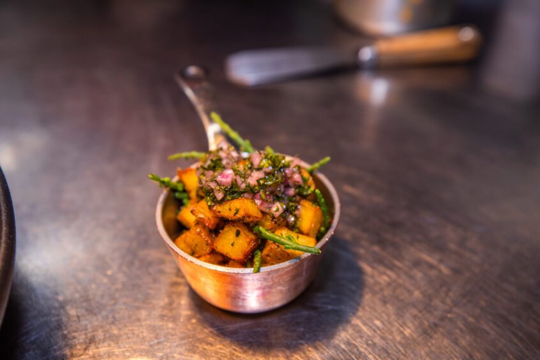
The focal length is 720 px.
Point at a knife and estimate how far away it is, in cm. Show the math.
Position in the image: (361, 57)
Edges: (225, 71), (480, 42)
Size in pixels = sqrt((480 - 225)^2 + (71 - 42)^2) = 257 px
True size: about 21.7 cm
Depth = focal length * true size / size in pixels = 720 * 21.7 / 257 = 60.8 cm
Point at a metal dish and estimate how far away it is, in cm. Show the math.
Position in the image: (230, 278)
Edges: (177, 73), (265, 311)
Size in pixels = sqrt((265 - 177)^2 + (311 - 73)^2) = 254 px
True size: about 12.2 cm
Depth = focal length * true size / size in pixels = 720 * 12.2 / 254 = 34.6 cm
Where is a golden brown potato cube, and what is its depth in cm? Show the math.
Position in the image: (280, 251)
Edges: (262, 258), (314, 237)
Size in pixels = sqrt((314 - 262)^2 + (258 - 237)^2) = 56 px
True size: about 2.6 cm
Depth = focal length * true size / size in pixels = 720 * 2.6 / 56 = 33.4 cm
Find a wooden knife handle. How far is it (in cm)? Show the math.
Position in the image: (424, 48)
Edges: (358, 57), (480, 40)
Size in pixels = sqrt((480 - 358)^2 + (57 - 40)^2) = 123 px
True size: about 10.6 cm
Depth = focal length * true size / size in pixels = 720 * 10.6 / 123 = 62.0 cm
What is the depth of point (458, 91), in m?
0.586
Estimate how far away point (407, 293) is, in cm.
38.3
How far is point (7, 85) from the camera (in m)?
0.568
